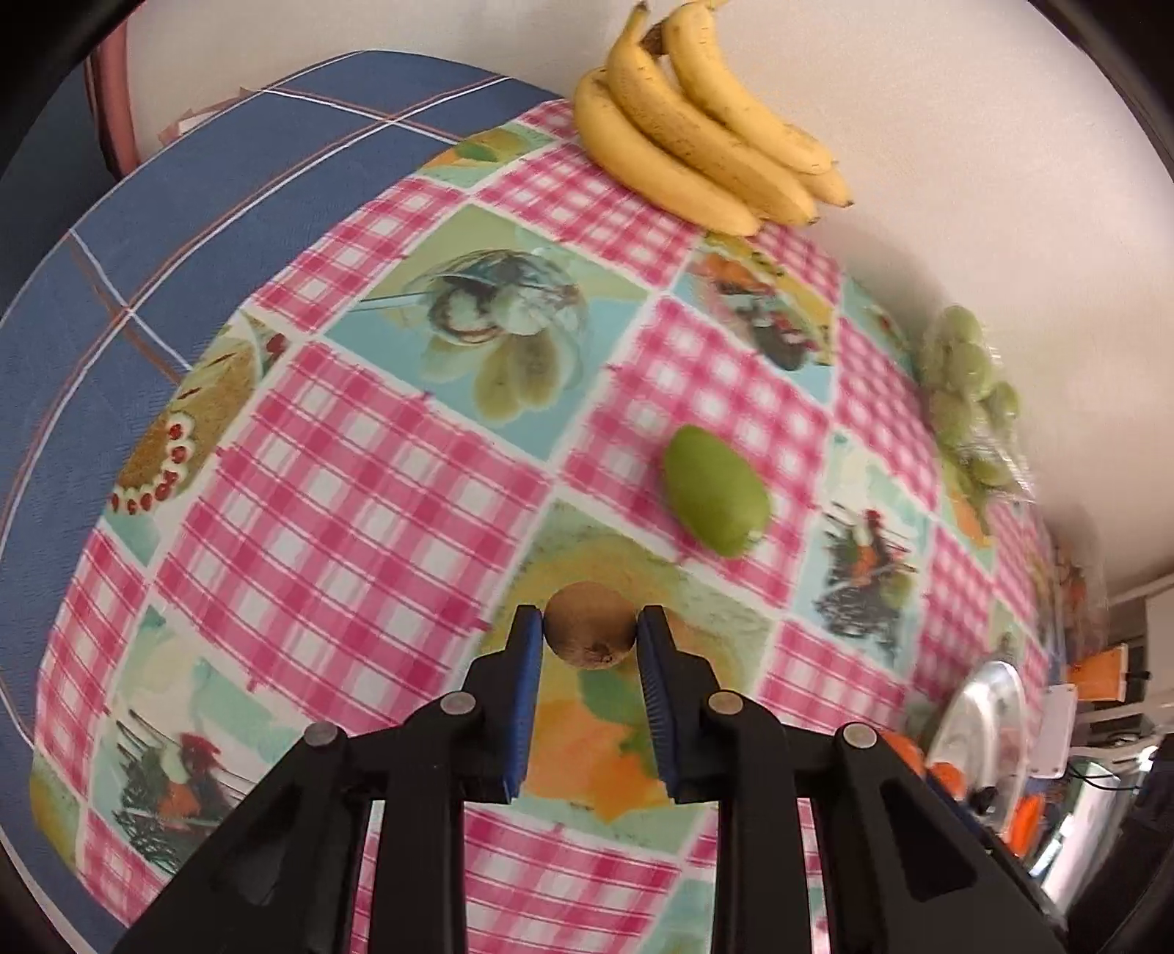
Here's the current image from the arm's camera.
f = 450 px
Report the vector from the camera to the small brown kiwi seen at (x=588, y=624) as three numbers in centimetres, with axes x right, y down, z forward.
(0.1, 3.3, 12.0)
